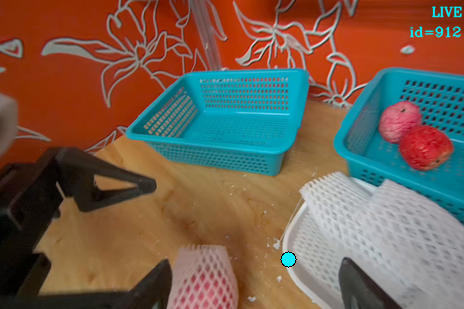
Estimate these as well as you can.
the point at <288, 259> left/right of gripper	right
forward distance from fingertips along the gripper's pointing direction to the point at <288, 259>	9.4 centimeters
